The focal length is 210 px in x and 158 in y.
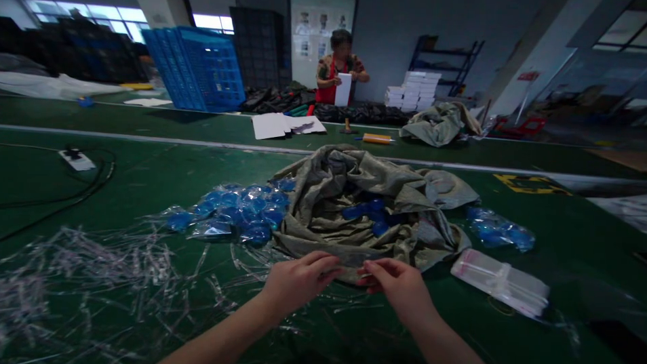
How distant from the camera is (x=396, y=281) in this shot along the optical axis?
0.265m

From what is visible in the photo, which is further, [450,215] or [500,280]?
[450,215]

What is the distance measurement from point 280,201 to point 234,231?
0.519 ft

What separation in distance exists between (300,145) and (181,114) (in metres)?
1.002

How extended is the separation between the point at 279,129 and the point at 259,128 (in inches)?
4.75

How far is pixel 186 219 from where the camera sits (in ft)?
1.867

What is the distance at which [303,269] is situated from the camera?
0.880ft

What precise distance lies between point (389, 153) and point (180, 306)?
4.157 feet

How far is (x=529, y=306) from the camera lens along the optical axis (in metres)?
0.369

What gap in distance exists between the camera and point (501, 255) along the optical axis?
0.523m

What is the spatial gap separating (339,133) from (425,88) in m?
1.146

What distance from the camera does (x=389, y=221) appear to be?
596 mm

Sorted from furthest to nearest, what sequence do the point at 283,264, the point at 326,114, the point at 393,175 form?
the point at 326,114
the point at 393,175
the point at 283,264

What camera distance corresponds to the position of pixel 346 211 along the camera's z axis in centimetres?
63.3

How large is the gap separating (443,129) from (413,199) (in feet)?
3.381

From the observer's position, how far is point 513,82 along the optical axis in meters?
3.746

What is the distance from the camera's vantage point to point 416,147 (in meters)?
1.326

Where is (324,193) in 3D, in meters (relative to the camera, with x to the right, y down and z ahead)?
(0.004, 0.048, 0.666)

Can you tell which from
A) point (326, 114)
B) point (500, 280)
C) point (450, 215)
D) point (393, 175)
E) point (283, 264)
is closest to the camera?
point (283, 264)

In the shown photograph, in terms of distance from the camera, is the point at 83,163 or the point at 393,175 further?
the point at 83,163

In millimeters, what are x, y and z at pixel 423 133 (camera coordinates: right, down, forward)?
(581, -363, 1261)

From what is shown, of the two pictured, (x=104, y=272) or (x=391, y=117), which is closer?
(x=104, y=272)

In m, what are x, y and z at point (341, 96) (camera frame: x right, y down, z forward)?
(0.169, -1.039, 2.092)
